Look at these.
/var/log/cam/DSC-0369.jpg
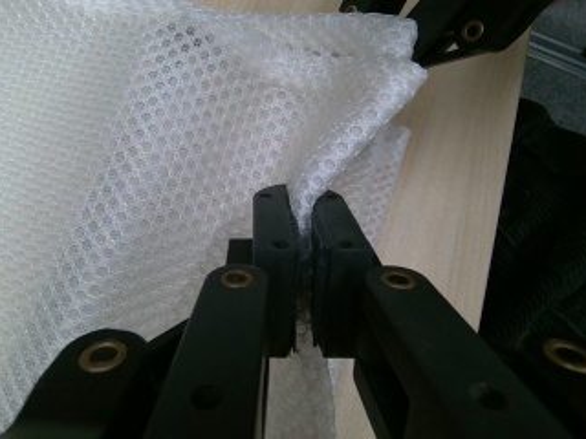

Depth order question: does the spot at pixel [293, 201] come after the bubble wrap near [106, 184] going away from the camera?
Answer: no
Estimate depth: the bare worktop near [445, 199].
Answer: 17.1 centimetres
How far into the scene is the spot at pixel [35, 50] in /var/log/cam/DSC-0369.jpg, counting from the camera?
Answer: 15.3 centimetres
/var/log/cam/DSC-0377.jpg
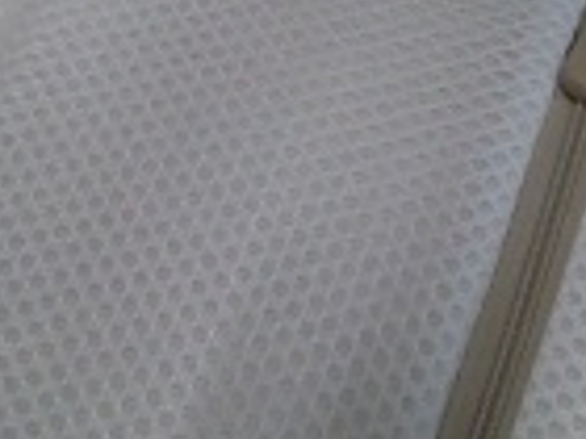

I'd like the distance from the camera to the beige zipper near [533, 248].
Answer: 16.9 centimetres
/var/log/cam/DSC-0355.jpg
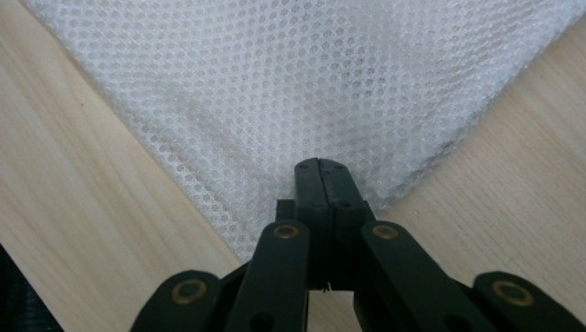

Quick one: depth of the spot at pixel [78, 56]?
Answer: 11.8 centimetres
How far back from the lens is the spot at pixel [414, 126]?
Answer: 10.7 centimetres
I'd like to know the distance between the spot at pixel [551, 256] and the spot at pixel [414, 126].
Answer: 6.7 centimetres
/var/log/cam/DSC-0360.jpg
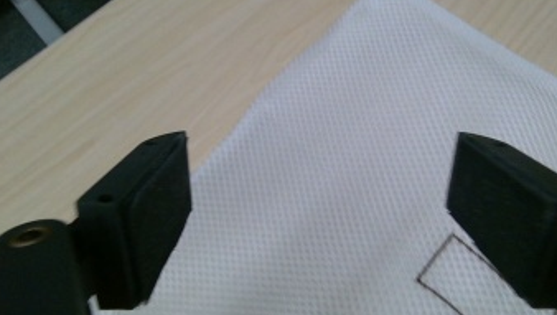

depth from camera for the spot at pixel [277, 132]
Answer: 24.3 centimetres
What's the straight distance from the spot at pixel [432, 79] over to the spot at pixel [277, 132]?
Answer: 11.3 centimetres
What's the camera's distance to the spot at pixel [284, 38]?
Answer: 28.0 centimetres
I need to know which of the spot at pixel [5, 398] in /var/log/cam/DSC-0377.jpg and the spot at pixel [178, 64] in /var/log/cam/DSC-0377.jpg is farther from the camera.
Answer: the spot at pixel [178, 64] in /var/log/cam/DSC-0377.jpg
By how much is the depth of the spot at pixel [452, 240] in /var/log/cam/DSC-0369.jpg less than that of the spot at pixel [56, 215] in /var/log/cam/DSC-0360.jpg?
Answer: 7.6 centimetres
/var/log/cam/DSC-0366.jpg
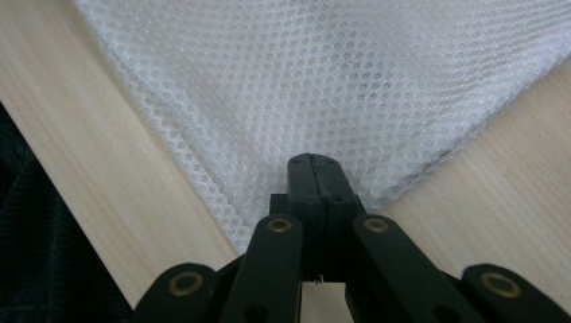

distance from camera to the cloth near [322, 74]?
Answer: 11.5 centimetres
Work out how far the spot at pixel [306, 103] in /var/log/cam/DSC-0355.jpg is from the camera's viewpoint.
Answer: 10.8 centimetres
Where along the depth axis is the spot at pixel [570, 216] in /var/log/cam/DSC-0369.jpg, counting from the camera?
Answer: 20.1 centimetres
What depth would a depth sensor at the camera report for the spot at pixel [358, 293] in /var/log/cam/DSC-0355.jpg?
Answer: 7.1 centimetres
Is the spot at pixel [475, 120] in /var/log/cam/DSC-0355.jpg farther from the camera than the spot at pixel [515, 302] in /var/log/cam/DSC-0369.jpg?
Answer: no
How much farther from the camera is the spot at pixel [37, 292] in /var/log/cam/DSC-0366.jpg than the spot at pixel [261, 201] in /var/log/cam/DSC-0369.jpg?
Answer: 4.0 centimetres
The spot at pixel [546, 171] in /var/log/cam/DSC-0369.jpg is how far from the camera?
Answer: 21.2 centimetres
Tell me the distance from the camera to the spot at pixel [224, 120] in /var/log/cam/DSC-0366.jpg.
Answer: 9.9 centimetres
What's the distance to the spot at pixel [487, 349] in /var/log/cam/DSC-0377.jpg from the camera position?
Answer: 16.2 centimetres
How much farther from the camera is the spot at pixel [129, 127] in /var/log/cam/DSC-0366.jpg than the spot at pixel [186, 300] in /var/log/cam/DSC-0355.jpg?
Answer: 6.9 centimetres
